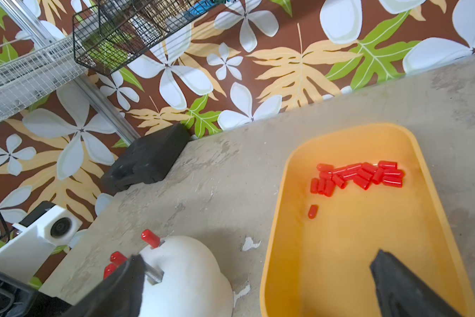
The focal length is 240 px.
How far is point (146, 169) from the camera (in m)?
0.629
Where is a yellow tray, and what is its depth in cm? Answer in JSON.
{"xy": [317, 293], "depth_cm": 26.1}
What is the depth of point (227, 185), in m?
0.494
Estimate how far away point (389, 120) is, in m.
0.403
